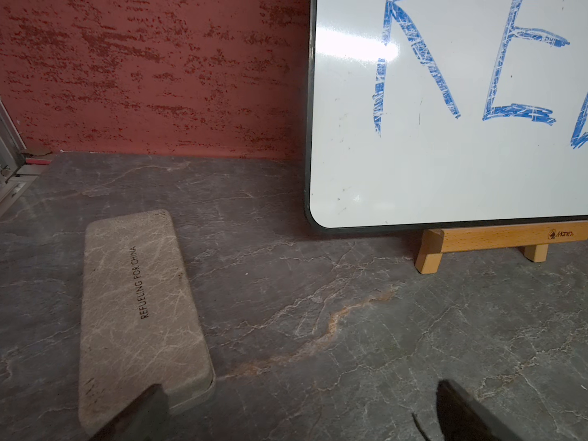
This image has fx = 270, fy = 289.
Forward distance along the gripper's pointing direction, fingertips to the grey flat case @ x=139, y=311? (in cm)
7.7 centimetres
Do we move right or left to line up with the grey flat case @ x=139, y=311?
left
